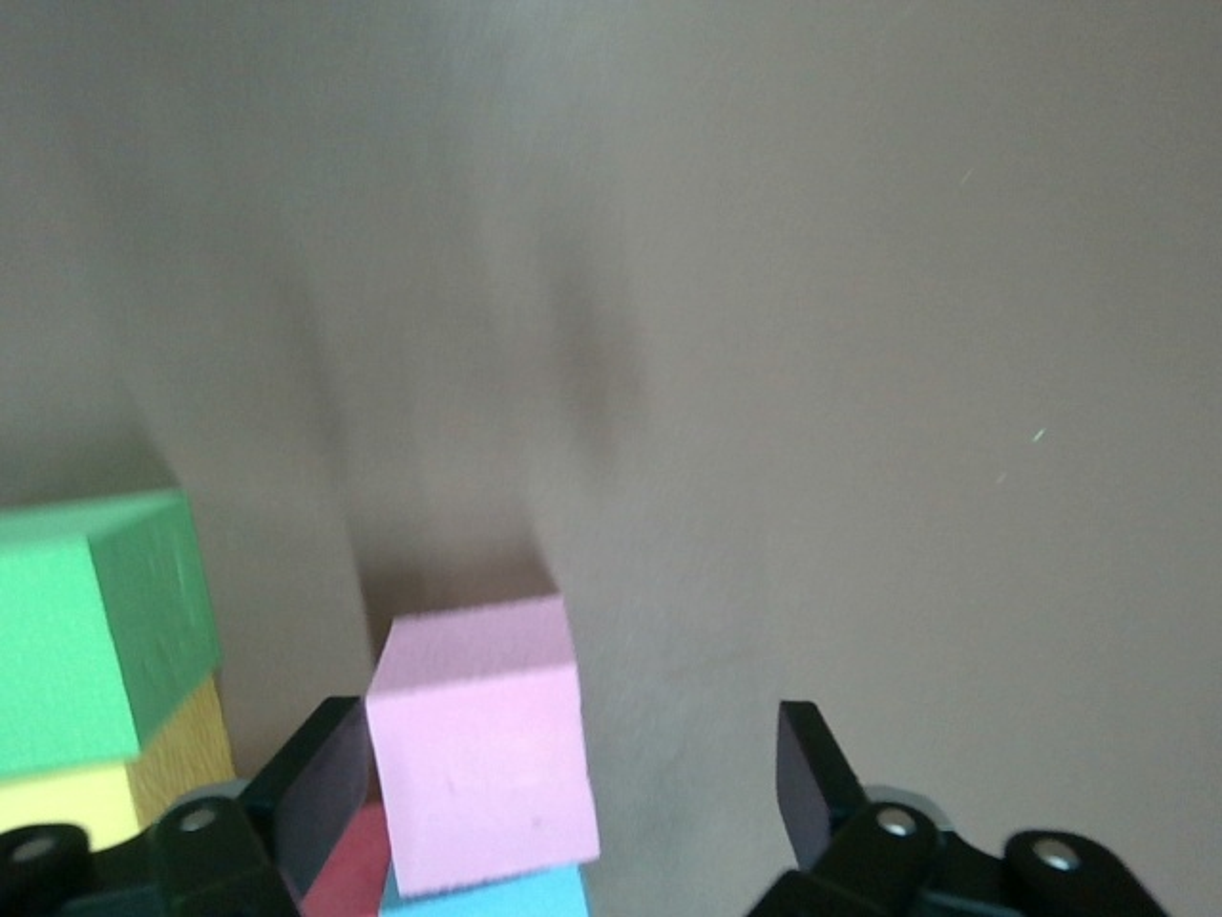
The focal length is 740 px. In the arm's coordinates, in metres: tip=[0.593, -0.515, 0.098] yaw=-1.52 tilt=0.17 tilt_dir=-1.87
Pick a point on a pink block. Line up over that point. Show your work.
Pink block: at (472, 705)
Where the gripper would land: (559, 685)
Gap right in the image: about -0.022 m
Gap up in the image: about -0.003 m
Image right, in the arm's axes = (cos(yaw), sin(yaw)) = (cos(-1.52), sin(-1.52)) = (0.051, -0.999)
Image up, in the arm's axes = (-sin(yaw), cos(yaw)) = (0.999, 0.051)
Move = gap right * image right + gap up * image up = -0.022 * (0.051, -0.999) + (-0.003) * (0.999, 0.051) = (-0.004, 0.022) m
Target = tip + move = (0.593, -0.515) + (-0.004, 0.022) = (0.589, -0.493) m
Distance to move = sqrt((-0.004)^2 + 0.022^2) = 0.022 m
Already lined up (within 0.02 m)? 0.022 >= 0.02, so no
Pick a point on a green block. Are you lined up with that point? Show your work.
Green block: at (107, 631)
Where the gripper would land: (559, 685)
Gap right in the image: about -0.113 m
Gap up in the image: about 0.019 m
Image right, in the arm's axes = (cos(yaw), sin(yaw)) = (cos(-1.52), sin(-1.52)) = (0.051, -0.999)
Image up, in the arm's axes = (-sin(yaw), cos(yaw)) = (0.999, 0.051)
Move = gap right * image right + gap up * image up = -0.113 * (0.051, -0.999) + 0.019 * (0.999, 0.051) = (0.013, 0.114) m
Target = tip + move = (0.593, -0.515) + (0.013, 0.114) = (0.606, -0.401) m
Distance to move = sqrt(0.013^2 + 0.114^2) = 0.115 m
Lined up (within 0.02 m)? 0.115 >= 0.02, so no
